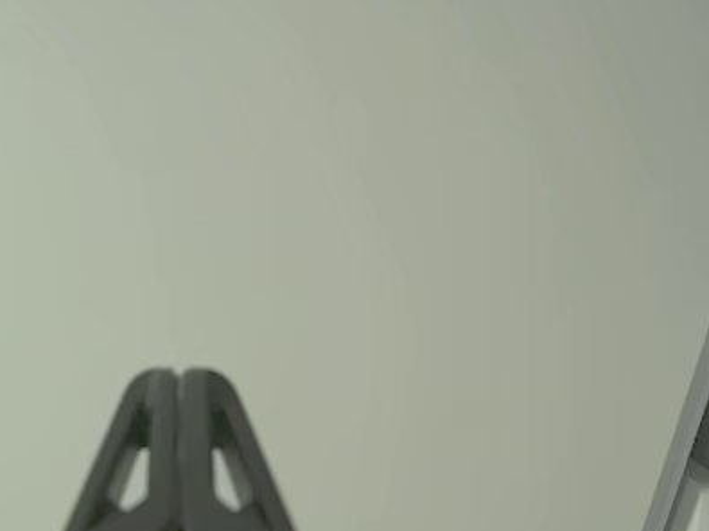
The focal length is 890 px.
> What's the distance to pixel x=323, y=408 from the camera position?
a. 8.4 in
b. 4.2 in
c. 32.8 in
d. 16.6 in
c
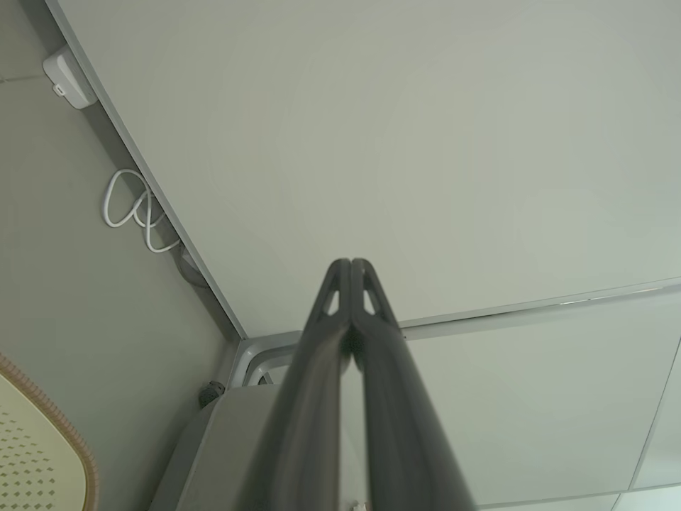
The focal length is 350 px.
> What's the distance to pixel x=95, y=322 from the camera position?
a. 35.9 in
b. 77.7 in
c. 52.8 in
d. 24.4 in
d
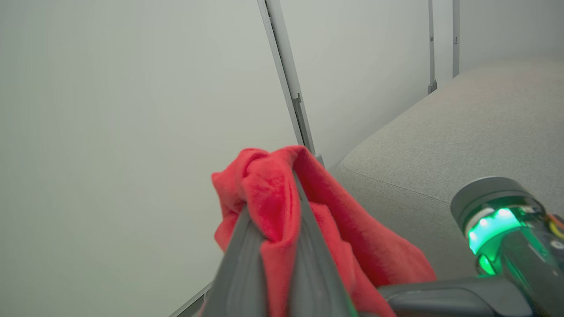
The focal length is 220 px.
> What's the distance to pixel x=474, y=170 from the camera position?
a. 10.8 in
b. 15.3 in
b
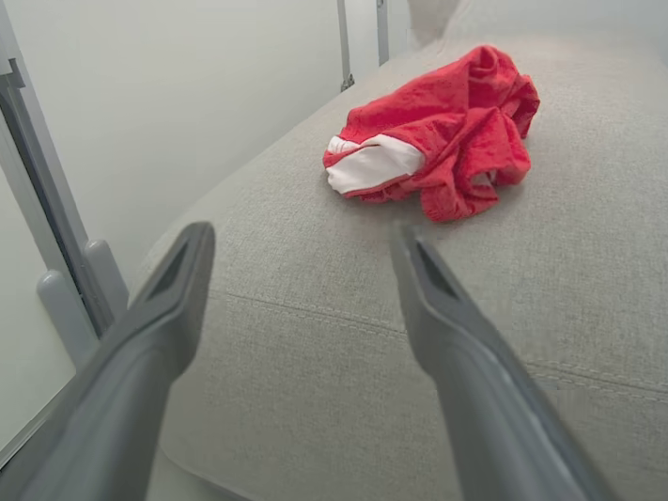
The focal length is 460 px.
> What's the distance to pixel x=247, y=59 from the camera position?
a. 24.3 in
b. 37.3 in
b
